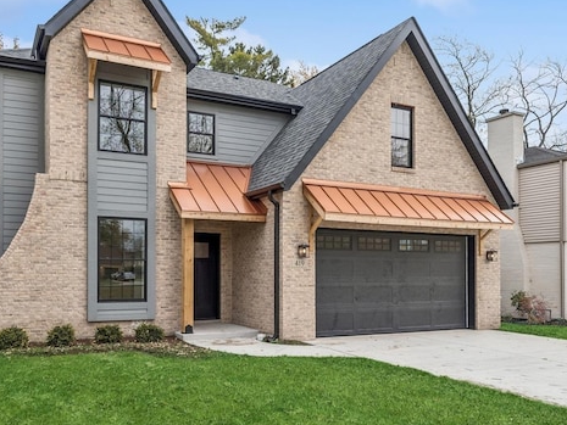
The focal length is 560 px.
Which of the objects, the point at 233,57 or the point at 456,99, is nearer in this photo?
the point at 456,99

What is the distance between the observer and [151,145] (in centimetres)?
1270

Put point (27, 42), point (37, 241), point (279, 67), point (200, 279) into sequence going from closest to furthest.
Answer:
point (37, 241)
point (200, 279)
point (27, 42)
point (279, 67)

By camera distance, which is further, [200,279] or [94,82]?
[200,279]

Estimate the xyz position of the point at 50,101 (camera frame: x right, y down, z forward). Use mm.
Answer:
(-4969, -2368, 11620)

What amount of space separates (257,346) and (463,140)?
8.24 meters

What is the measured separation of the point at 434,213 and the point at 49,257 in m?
8.96

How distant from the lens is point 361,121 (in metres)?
14.0

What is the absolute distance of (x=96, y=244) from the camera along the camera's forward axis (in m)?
11.9

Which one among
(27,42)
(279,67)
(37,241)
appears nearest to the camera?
(37,241)

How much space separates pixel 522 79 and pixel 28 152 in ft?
102

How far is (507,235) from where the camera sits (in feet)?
70.9

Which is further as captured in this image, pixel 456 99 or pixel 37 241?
pixel 456 99

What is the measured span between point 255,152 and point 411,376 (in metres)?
8.27

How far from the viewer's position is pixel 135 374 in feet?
26.3

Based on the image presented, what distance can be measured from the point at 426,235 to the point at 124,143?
8.09 m

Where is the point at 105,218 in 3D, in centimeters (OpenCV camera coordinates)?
(-392, 14, 1213)

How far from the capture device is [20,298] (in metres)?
11.0

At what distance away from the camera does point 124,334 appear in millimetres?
12146

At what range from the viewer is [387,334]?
14143 mm

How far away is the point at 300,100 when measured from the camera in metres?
16.6

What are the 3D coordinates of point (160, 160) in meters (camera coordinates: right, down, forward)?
(-2.85, -1.22, 12.82)

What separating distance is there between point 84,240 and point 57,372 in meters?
4.25
